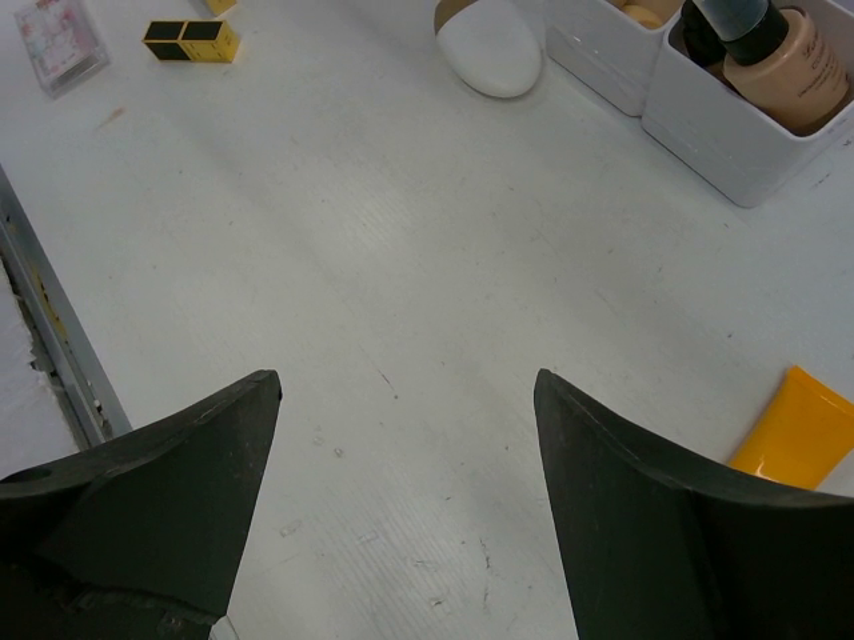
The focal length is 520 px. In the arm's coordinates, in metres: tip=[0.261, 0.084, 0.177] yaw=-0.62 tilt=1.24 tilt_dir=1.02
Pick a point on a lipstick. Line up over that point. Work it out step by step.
Lipstick: at (191, 40)
Spot straight below the gripper: (466, 452)
Error right in the picture ~ -0.216 m
Error up in the picture ~ 0.325 m
Picture right, in the arm's axes = (cos(yaw), sin(yaw)) = (cos(-0.62), sin(-0.62)) = (0.814, -0.581)
Picture up, in the arm's axes = (-sin(yaw), cos(yaw)) = (0.581, 0.814)
Move = error right * picture right + error up * picture up = -0.216 * (0.814, -0.581) + 0.325 * (0.581, 0.814) = (0.013, 0.390) m
Target = tip + move = (0.261, 0.084) + (0.013, 0.390) = (0.274, 0.474) m
Length of the move = sqrt(0.013**2 + 0.390**2) = 0.390 m
Lined up already (within 0.02 m)? 0.390 >= 0.02, so no
